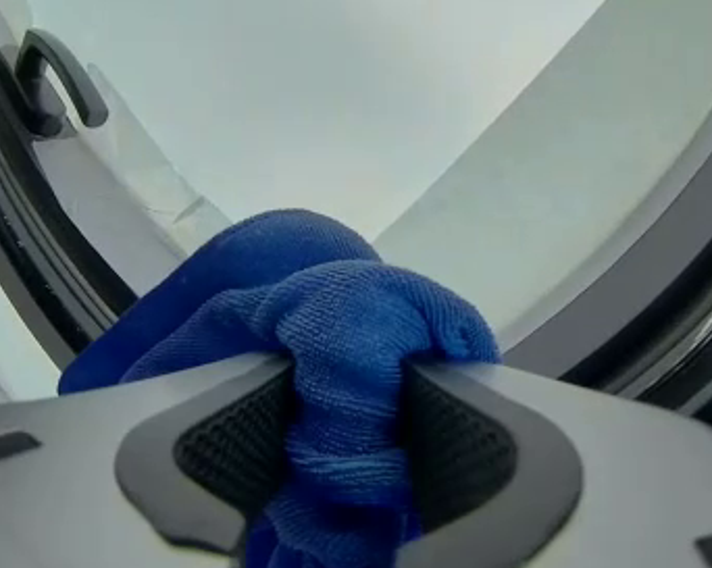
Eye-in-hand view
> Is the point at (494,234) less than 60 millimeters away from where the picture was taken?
No.
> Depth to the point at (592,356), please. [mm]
Around 119 millimeters.
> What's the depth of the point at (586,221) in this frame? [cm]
Roughly 13.8 centimeters.
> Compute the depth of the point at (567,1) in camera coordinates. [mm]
The camera is 90 millimeters from the point at (567,1).
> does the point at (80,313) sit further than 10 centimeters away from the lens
Yes.
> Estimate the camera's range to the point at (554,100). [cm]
Looks like 11.6 centimeters.
